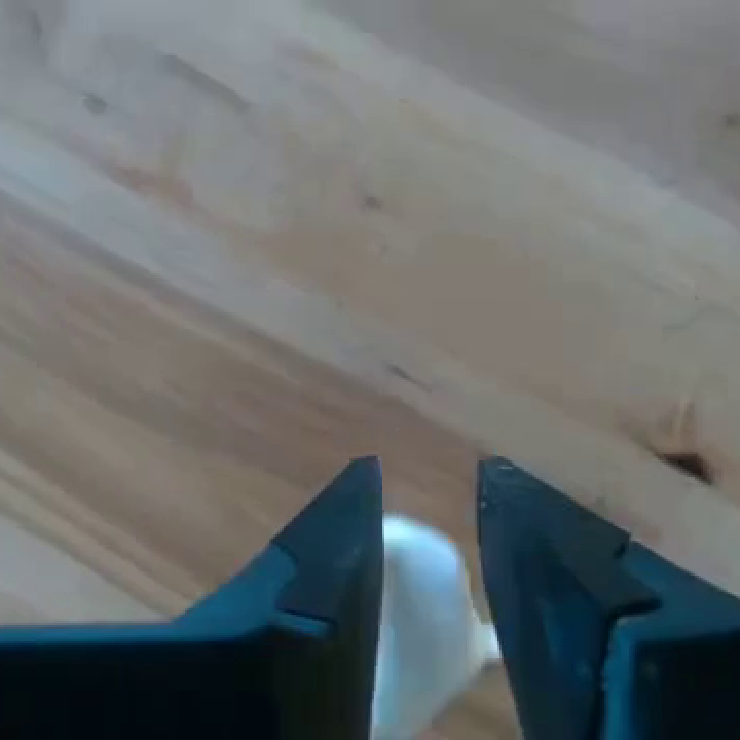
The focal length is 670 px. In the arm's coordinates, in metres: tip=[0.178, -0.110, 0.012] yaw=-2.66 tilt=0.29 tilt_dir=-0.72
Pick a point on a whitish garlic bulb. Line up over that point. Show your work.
Whitish garlic bulb: pixel (420, 593)
Going straight down, the gripper lands at: (443, 456)
Offset right in the image ≈ -0.004 m
Offset up in the image ≈ -0.026 m
Image right, in the arm's axes = (cos(yaw), sin(yaw)) = (cos(-2.66), sin(-2.66)) = (-0.886, -0.463)
Image up, in the arm's axes = (-sin(yaw), cos(yaw)) = (0.463, -0.886)
Move = offset right × image right + offset up × image up = -0.004 × (-0.886, -0.463) + (-0.026) × (0.463, -0.886) = (-0.008, 0.025) m
Target = tip + move = (0.178, -0.110) + (-0.008, 0.025) = (0.170, -0.085) m
Length of the move = √((-0.008)² + 0.025²) = 0.026 m
Lined up before moving (within 0.02 m)? 0.026 ≥ 0.02, so no
